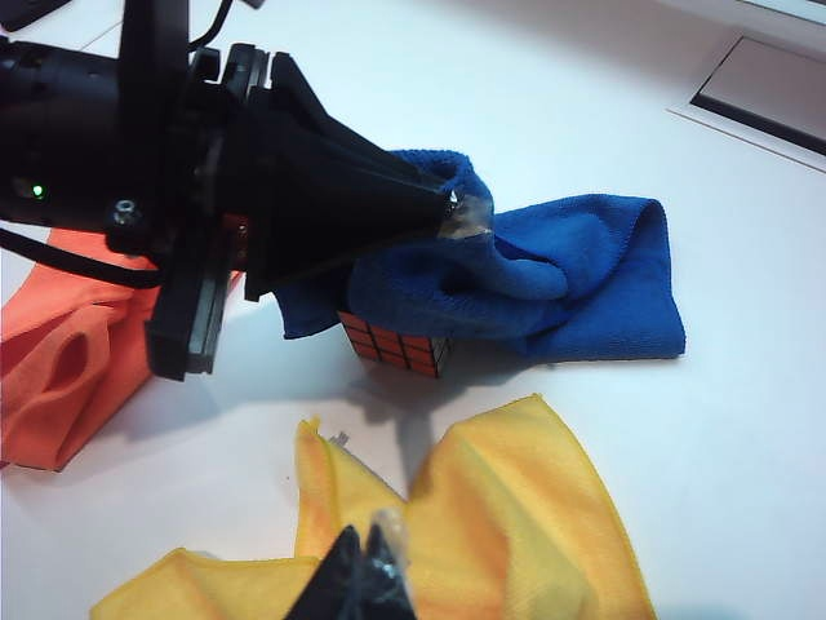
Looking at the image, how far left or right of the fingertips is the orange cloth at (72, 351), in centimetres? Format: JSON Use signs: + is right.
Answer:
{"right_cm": -19.8}
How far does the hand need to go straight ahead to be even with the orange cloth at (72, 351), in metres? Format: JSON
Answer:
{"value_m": 0.213}
